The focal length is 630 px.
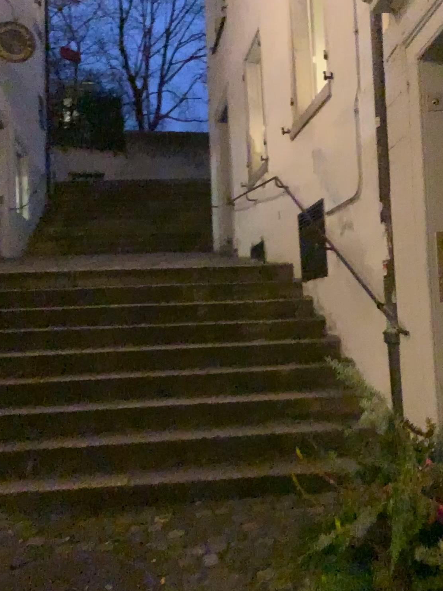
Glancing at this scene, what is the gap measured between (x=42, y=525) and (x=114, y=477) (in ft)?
1.70

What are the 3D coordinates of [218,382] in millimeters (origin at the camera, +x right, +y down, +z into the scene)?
(-21, 608, 4434)

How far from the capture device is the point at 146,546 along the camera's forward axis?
2906 millimetres

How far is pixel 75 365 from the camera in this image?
4.68m

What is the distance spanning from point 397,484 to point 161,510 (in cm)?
229

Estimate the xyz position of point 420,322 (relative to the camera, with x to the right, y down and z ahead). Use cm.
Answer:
(95, 13, 299)

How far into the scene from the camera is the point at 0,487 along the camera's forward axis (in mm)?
3457

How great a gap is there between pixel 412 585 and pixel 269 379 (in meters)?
3.24

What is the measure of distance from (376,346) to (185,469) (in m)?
1.34

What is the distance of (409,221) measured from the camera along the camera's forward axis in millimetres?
3070

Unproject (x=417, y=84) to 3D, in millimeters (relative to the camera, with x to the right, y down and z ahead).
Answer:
(948, -1017, 3032)

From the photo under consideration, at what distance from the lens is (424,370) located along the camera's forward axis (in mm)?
2983

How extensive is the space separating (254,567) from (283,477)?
0.95 m

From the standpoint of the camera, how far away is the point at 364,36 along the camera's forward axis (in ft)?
12.5

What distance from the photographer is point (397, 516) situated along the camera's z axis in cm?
120

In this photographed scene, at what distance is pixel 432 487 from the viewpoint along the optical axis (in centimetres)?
122

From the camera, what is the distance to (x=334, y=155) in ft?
15.1
